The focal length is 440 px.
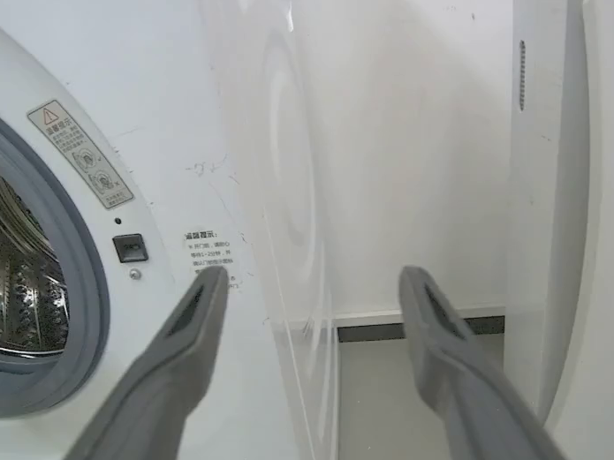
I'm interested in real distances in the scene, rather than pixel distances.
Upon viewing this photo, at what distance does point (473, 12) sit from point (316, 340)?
0.56 metres

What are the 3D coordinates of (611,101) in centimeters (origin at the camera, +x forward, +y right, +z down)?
(39.4, 27.6, -11.6)

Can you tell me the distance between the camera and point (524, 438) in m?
0.07

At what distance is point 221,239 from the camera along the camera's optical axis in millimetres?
296

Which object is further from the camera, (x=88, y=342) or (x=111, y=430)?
(x=88, y=342)

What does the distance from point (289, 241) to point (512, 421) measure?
1.273 ft

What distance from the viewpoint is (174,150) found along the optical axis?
27.5 cm

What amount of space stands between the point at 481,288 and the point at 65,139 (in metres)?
0.78

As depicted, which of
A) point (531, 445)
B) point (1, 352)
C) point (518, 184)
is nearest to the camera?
point (531, 445)

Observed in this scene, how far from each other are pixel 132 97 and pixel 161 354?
0.739 ft

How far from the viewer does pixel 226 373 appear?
1.117ft

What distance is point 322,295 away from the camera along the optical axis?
2.325ft

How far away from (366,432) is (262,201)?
54.6 centimetres

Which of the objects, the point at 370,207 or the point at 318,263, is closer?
the point at 318,263

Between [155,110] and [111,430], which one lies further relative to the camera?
[155,110]

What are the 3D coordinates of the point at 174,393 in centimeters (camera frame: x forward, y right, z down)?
(7.5, -2.4, 2.9)

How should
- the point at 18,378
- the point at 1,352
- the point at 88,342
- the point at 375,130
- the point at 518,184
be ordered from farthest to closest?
the point at 375,130 > the point at 518,184 > the point at 1,352 > the point at 18,378 > the point at 88,342

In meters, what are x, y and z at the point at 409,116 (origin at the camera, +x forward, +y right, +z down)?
(0.754, 0.175, -0.194)

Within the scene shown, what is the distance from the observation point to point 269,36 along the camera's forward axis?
1.507ft

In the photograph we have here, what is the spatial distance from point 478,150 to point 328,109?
0.884 ft

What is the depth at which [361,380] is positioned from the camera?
841 mm

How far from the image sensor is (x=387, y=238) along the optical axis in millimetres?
843

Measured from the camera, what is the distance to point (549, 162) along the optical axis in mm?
475
